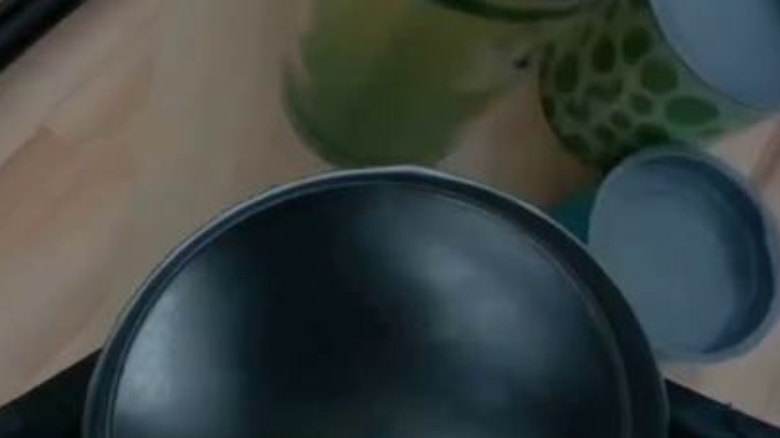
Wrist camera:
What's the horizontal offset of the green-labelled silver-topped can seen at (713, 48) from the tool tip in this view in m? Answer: 0.104 right
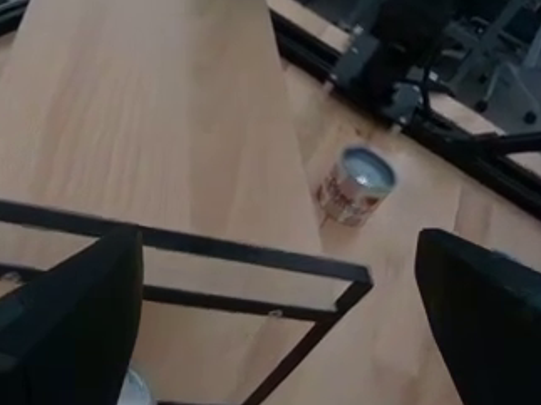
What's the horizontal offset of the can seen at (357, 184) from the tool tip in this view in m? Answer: 0.106 right
